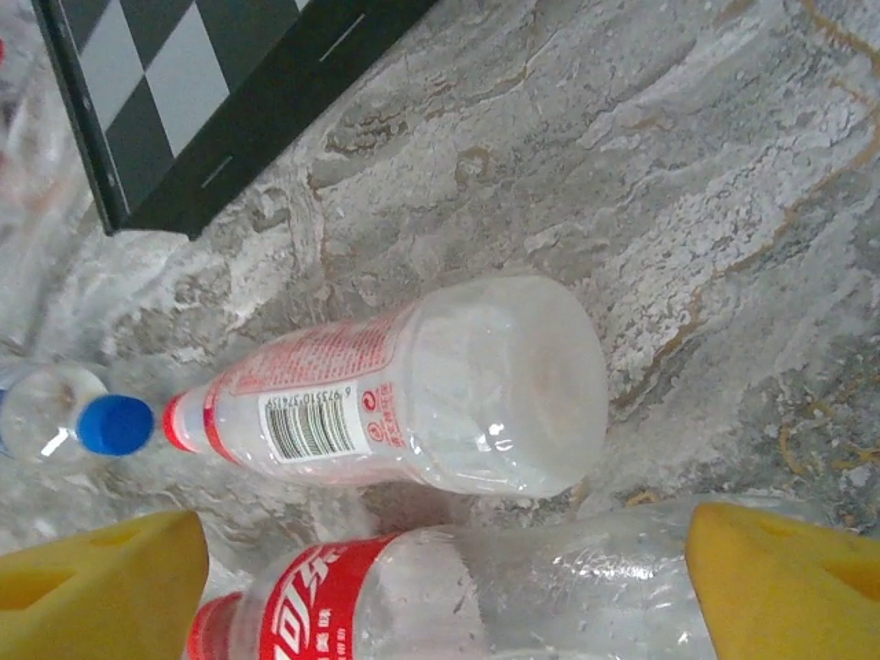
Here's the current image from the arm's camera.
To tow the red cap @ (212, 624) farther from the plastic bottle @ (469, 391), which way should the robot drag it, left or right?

Left.

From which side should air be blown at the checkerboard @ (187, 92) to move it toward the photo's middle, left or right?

Left.

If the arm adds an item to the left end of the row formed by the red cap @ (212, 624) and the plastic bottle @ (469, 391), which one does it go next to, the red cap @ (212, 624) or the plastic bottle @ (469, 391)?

The red cap.

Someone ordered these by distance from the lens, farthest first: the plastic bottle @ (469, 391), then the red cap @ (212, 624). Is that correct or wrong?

Wrong.

